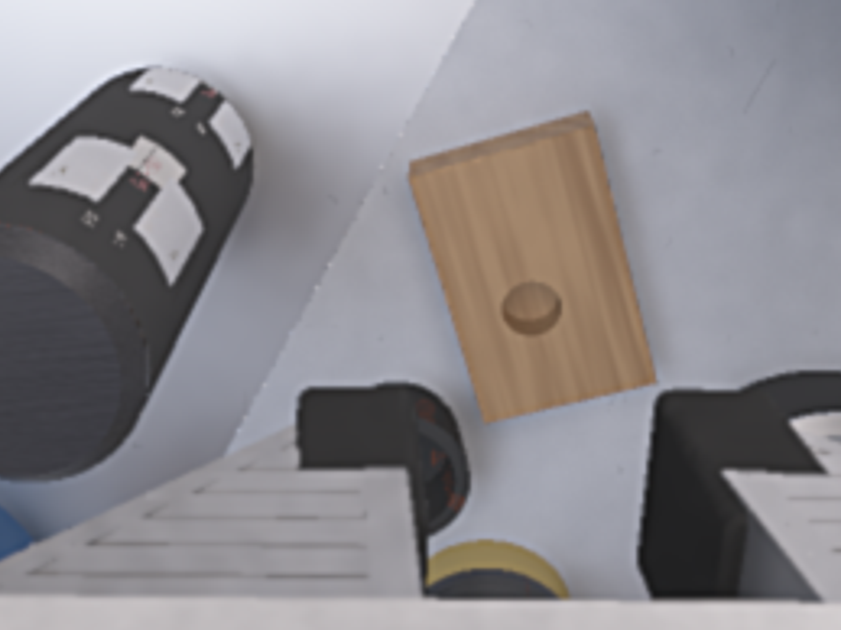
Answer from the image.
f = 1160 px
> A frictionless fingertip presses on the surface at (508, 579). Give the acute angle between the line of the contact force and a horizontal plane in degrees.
1
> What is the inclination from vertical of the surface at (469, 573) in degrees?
1
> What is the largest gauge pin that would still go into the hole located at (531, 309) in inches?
0.7
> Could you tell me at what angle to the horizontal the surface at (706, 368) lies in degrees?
0
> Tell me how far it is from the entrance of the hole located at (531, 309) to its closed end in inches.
0.4
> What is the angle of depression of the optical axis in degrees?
66
